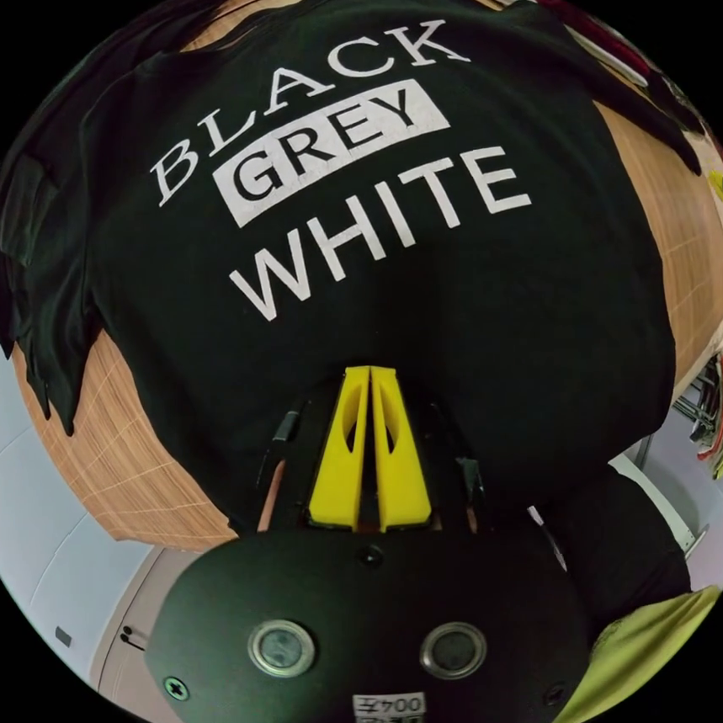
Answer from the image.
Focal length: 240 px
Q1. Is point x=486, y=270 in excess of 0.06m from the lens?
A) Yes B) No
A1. A

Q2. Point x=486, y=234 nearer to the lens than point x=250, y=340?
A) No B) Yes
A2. B

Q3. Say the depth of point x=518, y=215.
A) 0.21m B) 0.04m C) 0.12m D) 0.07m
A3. C

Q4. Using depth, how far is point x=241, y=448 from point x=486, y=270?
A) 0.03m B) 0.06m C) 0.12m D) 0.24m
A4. D

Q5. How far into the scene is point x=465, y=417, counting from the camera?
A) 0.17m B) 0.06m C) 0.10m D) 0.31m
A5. A

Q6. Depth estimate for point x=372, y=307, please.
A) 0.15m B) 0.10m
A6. A

